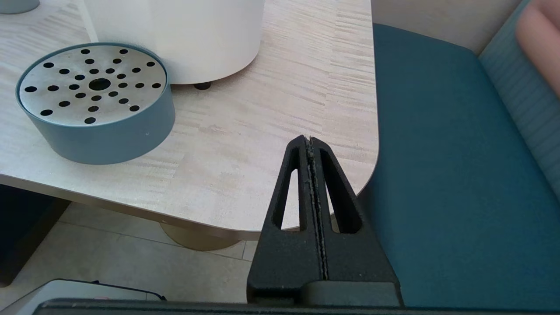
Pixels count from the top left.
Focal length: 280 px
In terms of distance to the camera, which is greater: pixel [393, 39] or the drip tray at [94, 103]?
pixel [393, 39]

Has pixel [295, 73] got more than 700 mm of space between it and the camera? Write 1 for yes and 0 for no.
0

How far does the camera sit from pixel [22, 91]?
about 227 mm

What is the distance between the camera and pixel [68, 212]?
about 1037 mm

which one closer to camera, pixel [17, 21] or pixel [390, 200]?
pixel [17, 21]

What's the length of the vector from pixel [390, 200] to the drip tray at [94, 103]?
about 646 mm

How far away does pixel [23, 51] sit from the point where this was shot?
about 318 mm

